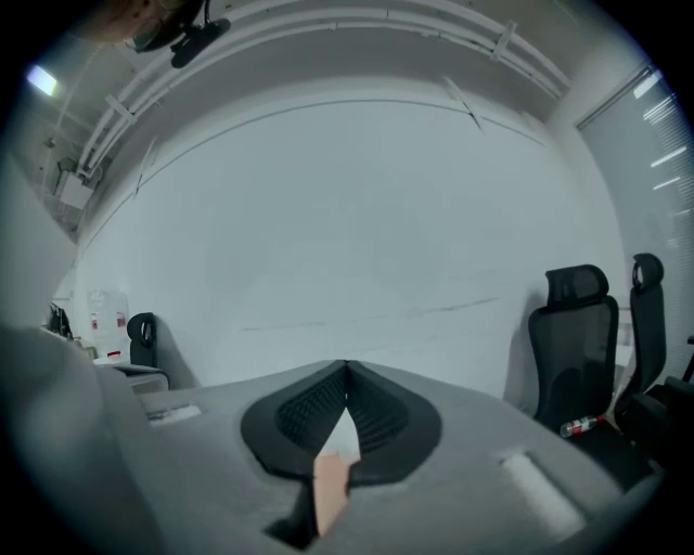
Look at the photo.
The distance from the camera to the spot at pixel [335, 162] is 602 millimeters.
The z-distance from the camera to the spot at pixel [198, 314] is 560 millimeters.
The camera sees the spot at pixel [342, 220] at a depth of 579 millimeters.
The scene depth at the spot at pixel [418, 217] is 575 millimeters.
By my estimate, the spot at pixel [363, 280] is 560 millimeters from the camera.
